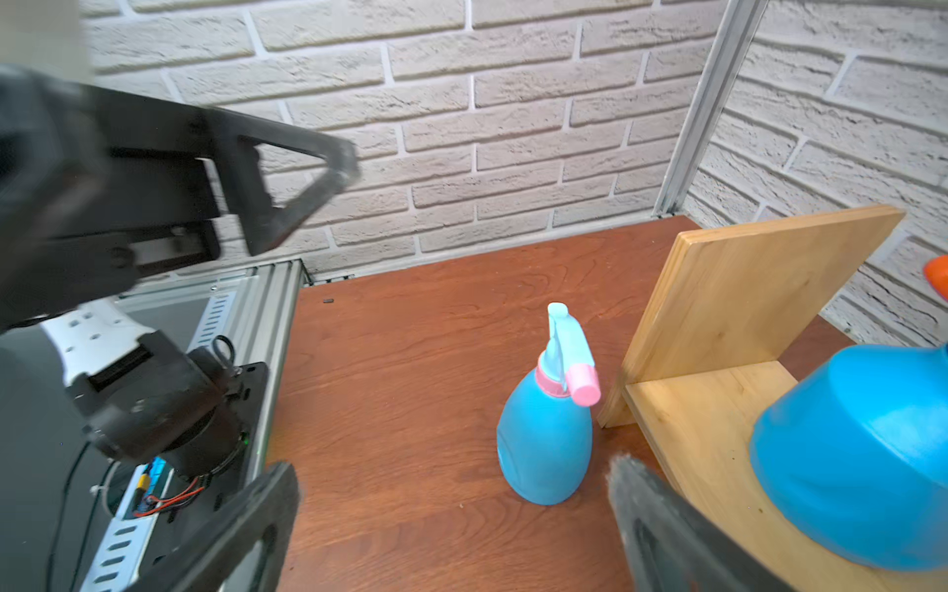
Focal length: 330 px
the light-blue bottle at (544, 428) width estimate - 61 millimetres.
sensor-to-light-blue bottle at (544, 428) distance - 249 millimetres.
